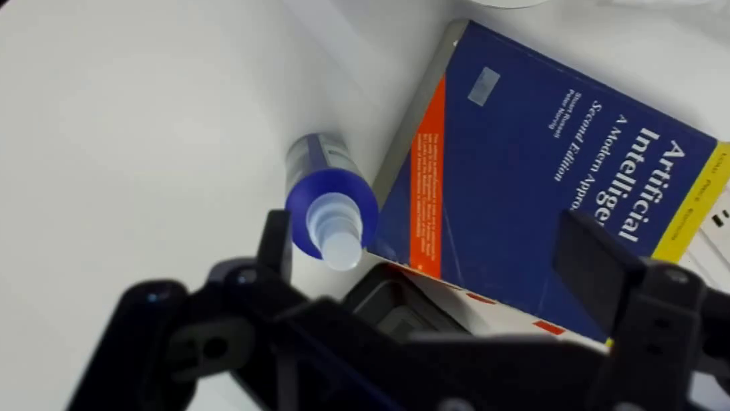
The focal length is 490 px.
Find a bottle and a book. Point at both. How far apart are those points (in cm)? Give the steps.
Bottle: at (330, 202), depth ≈ 24.5 cm
Book: at (527, 144), depth ≈ 36.5 cm
Difference across the image ≈ 15.1 cm
Depth difference = 36.5 - 24.5 = 12.0 cm
Straight-line distance = √(difference across the image² + depth difference²) = √(15.1² + 12.0²) = 19.3 cm
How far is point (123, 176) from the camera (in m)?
0.393
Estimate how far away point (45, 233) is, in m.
0.398
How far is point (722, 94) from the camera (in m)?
0.414
